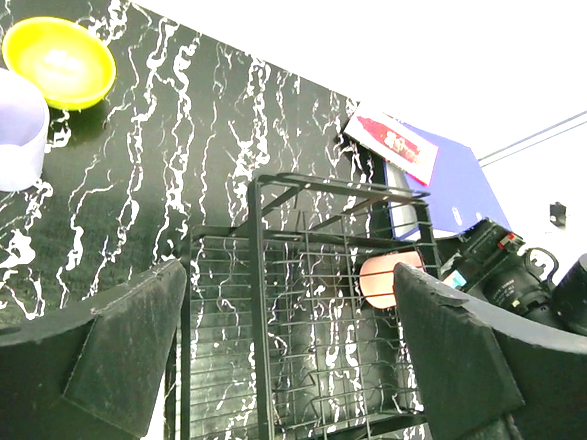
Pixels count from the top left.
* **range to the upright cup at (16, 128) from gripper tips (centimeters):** 40.7
